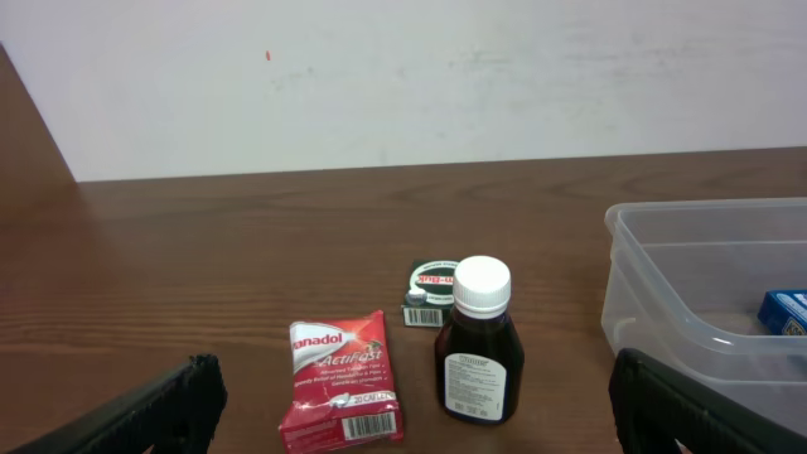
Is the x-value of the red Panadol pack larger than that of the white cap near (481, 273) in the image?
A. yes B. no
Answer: B. no
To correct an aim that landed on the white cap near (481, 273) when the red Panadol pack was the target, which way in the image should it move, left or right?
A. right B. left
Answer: B. left
